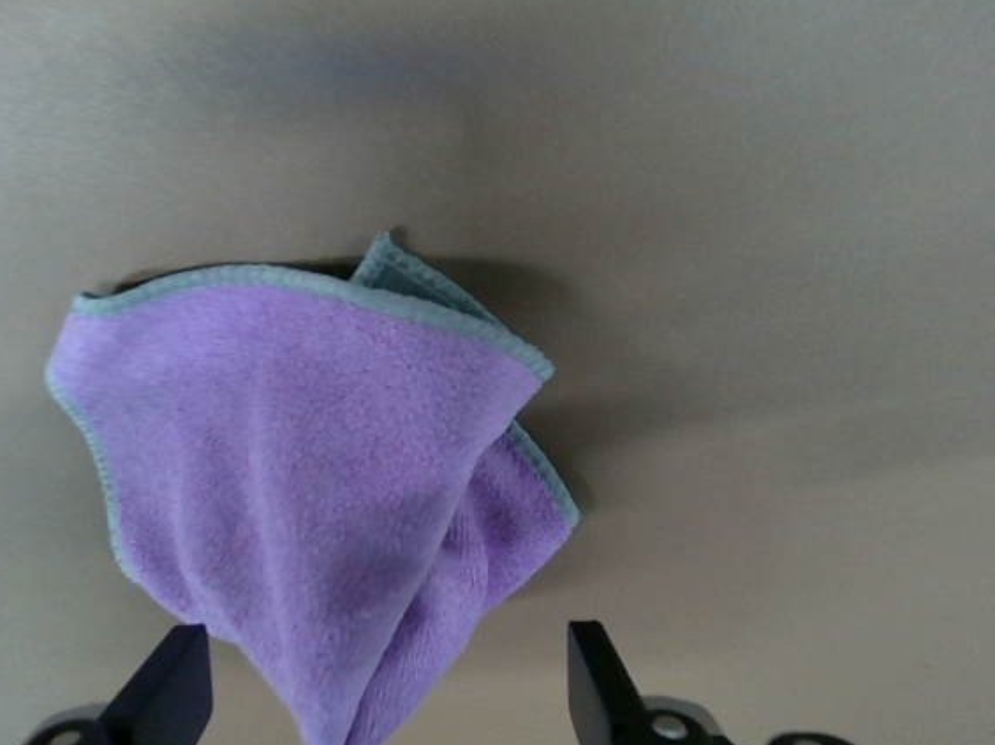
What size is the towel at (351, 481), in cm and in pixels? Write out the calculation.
Physical size ≈ 14.4 cm
Opposite edges: (155, 280), (482, 616)
Size in the image = sqrt((482 - 155)^2 + (616 - 280)^2) = 469 px
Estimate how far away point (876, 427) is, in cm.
18.9
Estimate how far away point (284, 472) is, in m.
0.189
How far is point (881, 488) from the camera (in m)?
0.199
